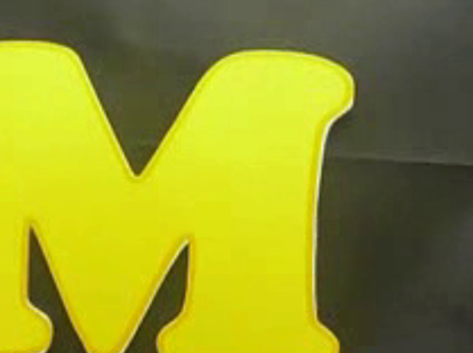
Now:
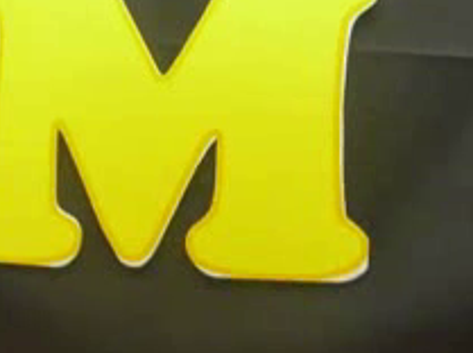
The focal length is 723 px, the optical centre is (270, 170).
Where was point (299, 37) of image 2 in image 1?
[275, 141]
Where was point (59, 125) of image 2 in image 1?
[31, 222]
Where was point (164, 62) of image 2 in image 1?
[137, 163]
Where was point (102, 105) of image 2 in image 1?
[75, 203]
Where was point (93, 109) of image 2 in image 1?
[66, 207]
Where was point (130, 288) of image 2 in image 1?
out of view
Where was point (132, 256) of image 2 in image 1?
out of view
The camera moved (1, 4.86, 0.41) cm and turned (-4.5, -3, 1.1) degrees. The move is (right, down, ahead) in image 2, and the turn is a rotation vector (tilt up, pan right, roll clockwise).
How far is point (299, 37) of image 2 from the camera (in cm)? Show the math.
In image 1: (275, 141)
Lens distortion: too large to triangulate
Depth by eye ~ 59.5 cm
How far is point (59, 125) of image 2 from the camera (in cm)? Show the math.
In image 1: (31, 222)
Lens distortion: too large to triangulate
Depth by eye ~ 60.7 cm
